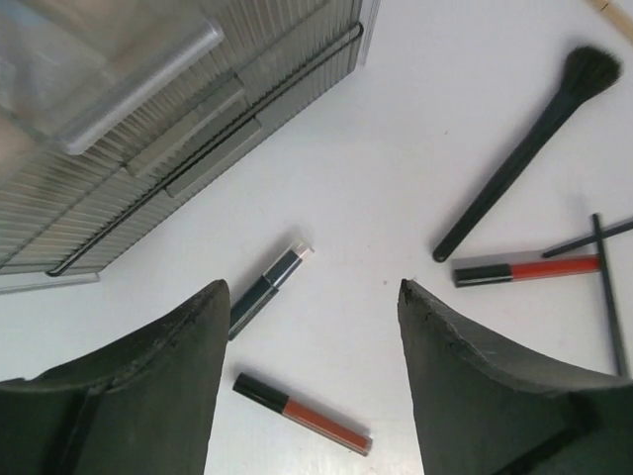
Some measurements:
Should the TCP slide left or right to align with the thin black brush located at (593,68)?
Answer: right
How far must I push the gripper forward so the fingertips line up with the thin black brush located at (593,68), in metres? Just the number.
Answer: 0.199
